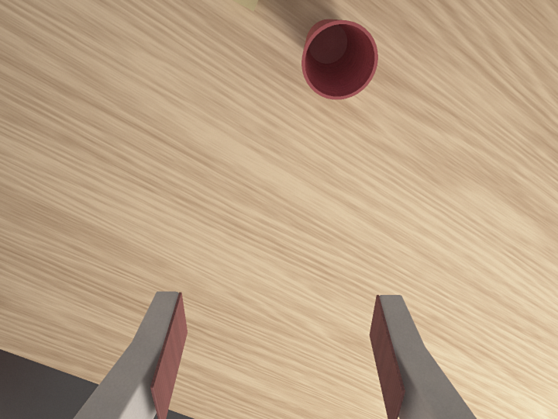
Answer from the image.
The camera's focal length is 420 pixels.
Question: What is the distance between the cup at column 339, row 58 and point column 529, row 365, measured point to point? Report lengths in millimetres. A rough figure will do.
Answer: 638

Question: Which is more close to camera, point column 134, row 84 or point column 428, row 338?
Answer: point column 134, row 84

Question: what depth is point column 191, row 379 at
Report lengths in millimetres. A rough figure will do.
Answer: 745

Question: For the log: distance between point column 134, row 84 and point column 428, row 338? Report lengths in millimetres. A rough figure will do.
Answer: 590

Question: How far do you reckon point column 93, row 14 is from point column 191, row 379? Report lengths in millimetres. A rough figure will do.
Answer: 591

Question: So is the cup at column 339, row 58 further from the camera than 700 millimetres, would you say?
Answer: No

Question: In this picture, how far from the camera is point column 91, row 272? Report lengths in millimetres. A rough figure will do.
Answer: 619

